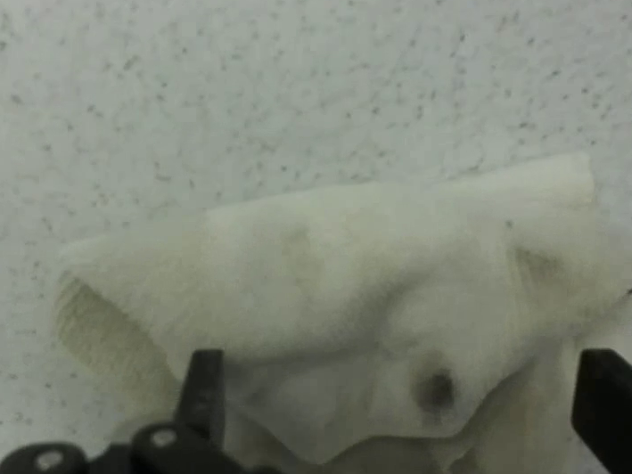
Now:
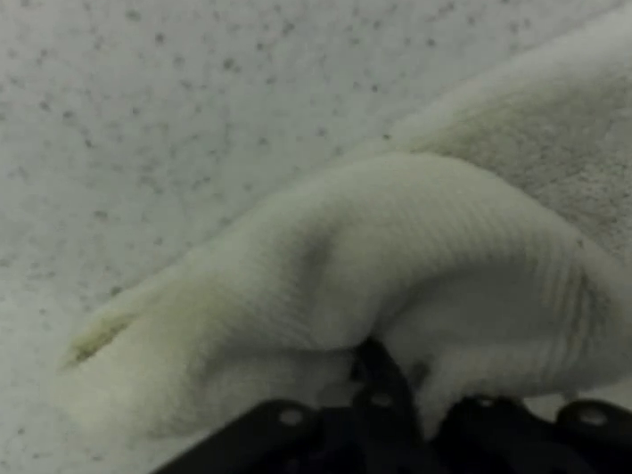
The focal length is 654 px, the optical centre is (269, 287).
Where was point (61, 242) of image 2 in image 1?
out of view
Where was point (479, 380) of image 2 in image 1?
moved
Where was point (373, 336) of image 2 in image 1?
moved
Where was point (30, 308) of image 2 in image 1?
out of view
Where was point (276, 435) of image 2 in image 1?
on the gripper
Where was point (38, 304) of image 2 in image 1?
out of view
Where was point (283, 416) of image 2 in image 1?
on the gripper
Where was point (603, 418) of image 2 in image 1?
on the gripper
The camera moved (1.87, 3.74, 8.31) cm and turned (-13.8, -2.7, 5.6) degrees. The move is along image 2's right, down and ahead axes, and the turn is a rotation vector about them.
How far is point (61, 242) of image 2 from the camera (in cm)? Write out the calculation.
Same point in image 1: out of view, so can't triangulate
Depth ~ 15.0 cm
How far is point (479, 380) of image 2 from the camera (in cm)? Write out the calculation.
Same point in image 1: it moved, so can't triangulate
Depth ~ 13.8 cm
